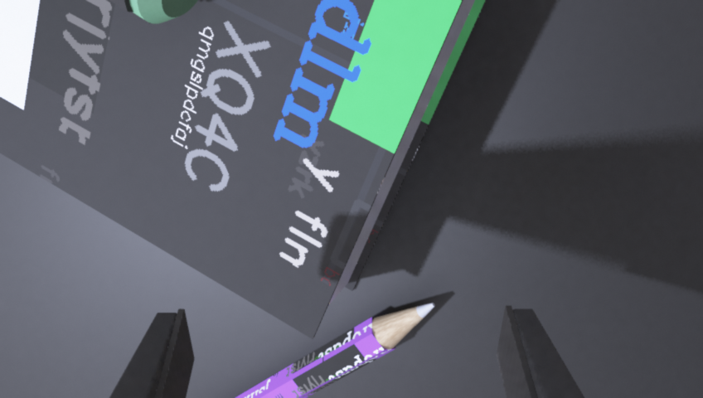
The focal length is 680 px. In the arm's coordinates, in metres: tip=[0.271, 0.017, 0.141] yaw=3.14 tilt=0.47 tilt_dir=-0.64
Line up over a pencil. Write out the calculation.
Pencil: pixel (341, 356)
Spot straight below the gripper: (410, 246)
Error right in the picture ~ -0.015 m
Error up in the picture ~ -0.030 m
Picture right, in the arm's axes = (cos(yaw), sin(yaw)) = (cos(3.14), sin(3.14)) = (-1.000, 0.002)
Picture up, in the arm's axes = (-sin(yaw), cos(yaw)) = (-0.002, -1.000)
Move = error right * picture right + error up * picture up = -0.015 * (-1.000, 0.002) + (-0.030) * (-0.002, -1.000) = (0.015, 0.030) m
New position = tip + move = (0.271, 0.017) + (0.015, 0.030) = (0.286, 0.047) m
Length of the move = sqrt(0.015**2 + 0.030**2) = 0.034 m
Lined up before the move (within 0.02 m)? 0.034 >= 0.02, so no
